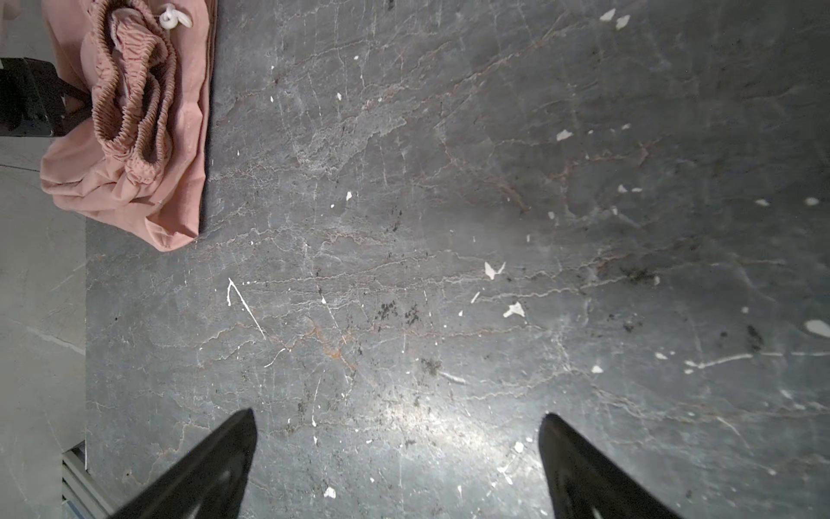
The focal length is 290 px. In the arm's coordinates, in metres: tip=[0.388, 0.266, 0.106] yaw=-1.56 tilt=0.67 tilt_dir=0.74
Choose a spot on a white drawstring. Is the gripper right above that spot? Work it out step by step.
White drawstring: pixel (171, 17)
Where the gripper would land: (469, 348)
Offset right in the image ~ -0.264 m
Offset up in the image ~ 0.263 m
Image right, in the arm's axes = (cos(yaw), sin(yaw)) = (cos(-1.56), sin(-1.56)) = (0.011, -1.000)
Image up, in the arm's axes = (-sin(yaw), cos(yaw)) = (1.000, 0.011)
Move = offset right * image right + offset up * image up = -0.264 * (0.011, -1.000) + 0.263 * (1.000, 0.011) = (0.260, 0.267) m
Target = tip + move = (0.388, 0.266) + (0.260, 0.267) = (0.648, 0.533) m
Distance to move = sqrt(0.260**2 + 0.267**2) = 0.373 m
Lined up (within 0.02 m)? 0.373 >= 0.02, so no
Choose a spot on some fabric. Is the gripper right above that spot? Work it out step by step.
Fabric: pixel (122, 171)
Where the gripper would land: (469, 348)
Offset right in the image ~ -0.324 m
Offset up in the image ~ 0.134 m
Image right, in the arm's axes = (cos(yaw), sin(yaw)) = (cos(-1.56), sin(-1.56)) = (0.011, -1.000)
Image up, in the arm's axes = (-sin(yaw), cos(yaw)) = (1.000, 0.011)
Move = offset right * image right + offset up * image up = -0.324 * (0.011, -1.000) + 0.134 * (1.000, 0.011) = (0.130, 0.325) m
Target = tip + move = (0.388, 0.266) + (0.130, 0.325) = (0.518, 0.591) m
Distance to move = sqrt(0.130**2 + 0.325**2) = 0.350 m
Lined up (within 0.02 m)? 0.350 >= 0.02, so no
